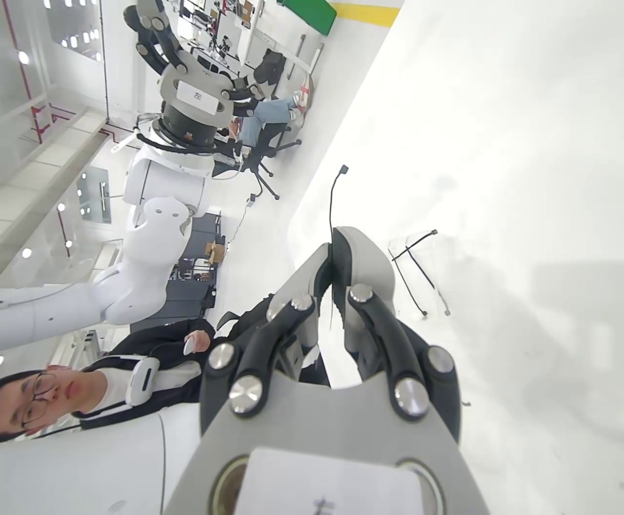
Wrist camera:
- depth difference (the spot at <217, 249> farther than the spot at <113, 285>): 397 cm
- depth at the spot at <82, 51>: 456 cm
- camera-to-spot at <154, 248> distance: 33 cm
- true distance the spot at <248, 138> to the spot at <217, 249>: 289 cm
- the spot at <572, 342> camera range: 16 cm
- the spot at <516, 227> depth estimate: 20 cm
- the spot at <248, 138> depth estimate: 212 cm
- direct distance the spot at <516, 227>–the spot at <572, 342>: 9 cm
